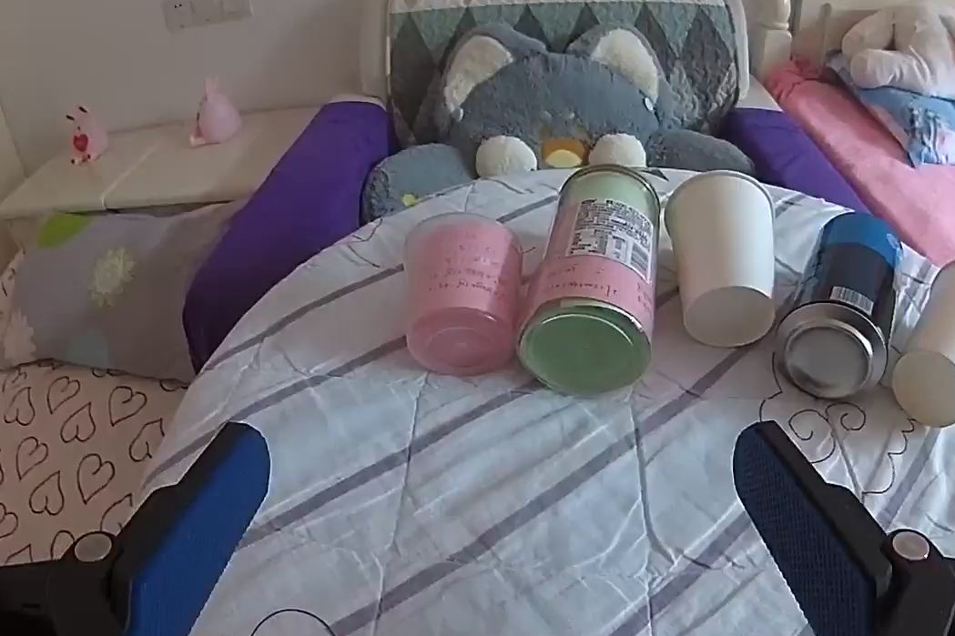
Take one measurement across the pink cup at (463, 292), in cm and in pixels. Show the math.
Real span ≈ 8.7 cm
Endpoints: (462, 376), (464, 214)
Apparent span = √((464 − 462)² + (376 − 214)²) = 162 px
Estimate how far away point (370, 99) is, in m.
1.010
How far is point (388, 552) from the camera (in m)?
0.211
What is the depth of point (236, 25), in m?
1.144
